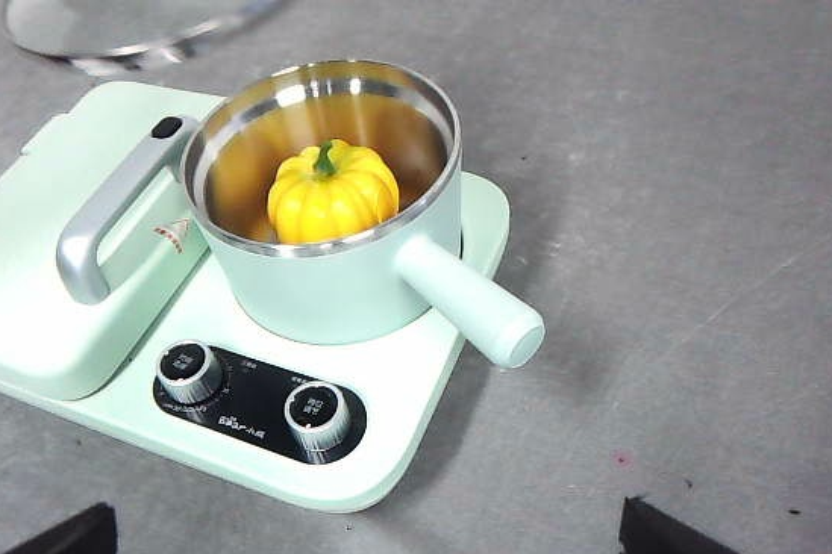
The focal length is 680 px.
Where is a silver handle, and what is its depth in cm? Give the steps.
Position in the image: (161, 150)
Opposite edges: (68, 291), (172, 117)
Span in pixels = sqrt((172 - 68)^2 + (291 - 117)^2) = 203 px
True span ≈ 13.0 cm
Distance = focal length * true span / span in pixels = 680 * 13.0 / 203 = 43.5 cm
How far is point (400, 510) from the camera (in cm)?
40.2
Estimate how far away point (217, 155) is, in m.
0.406
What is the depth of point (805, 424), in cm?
39.8
